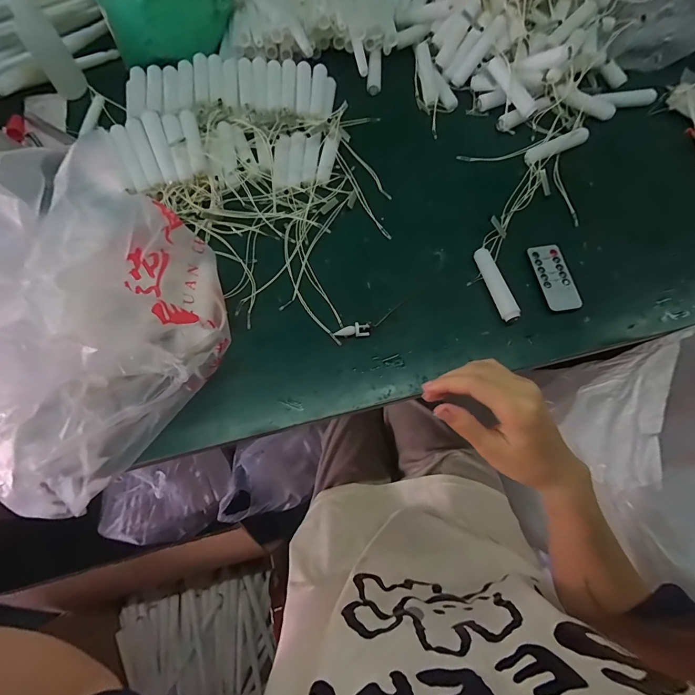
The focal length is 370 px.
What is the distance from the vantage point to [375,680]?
243 millimetres

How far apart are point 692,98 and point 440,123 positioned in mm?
363

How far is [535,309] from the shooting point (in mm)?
408

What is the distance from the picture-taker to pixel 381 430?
0.70 meters

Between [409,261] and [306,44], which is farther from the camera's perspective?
[306,44]

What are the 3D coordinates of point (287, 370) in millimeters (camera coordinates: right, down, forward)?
(-63, 24, 393)

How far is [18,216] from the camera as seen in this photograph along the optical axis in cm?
24.2

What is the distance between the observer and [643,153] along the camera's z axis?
20.08 inches

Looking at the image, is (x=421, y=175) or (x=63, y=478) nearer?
(x=63, y=478)

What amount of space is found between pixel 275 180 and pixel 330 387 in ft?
0.89

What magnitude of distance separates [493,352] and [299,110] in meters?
0.40

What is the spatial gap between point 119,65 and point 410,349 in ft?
2.02

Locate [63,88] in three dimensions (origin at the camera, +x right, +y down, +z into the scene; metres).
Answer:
(-0.399, -0.365, 0.525)

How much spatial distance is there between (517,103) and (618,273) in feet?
0.86

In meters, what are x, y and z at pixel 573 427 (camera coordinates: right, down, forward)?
(0.285, 0.101, 0.471)

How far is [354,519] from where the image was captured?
22.14 inches

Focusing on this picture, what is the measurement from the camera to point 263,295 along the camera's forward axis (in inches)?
16.39

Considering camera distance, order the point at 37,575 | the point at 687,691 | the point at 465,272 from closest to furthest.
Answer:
the point at 687,691, the point at 465,272, the point at 37,575

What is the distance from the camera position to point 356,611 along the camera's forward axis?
0.34m

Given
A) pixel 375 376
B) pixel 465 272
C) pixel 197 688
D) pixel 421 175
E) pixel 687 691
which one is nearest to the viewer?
pixel 687 691

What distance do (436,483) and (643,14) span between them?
76.3cm

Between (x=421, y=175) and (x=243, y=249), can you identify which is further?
(x=421, y=175)

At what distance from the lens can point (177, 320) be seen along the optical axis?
0.30 meters
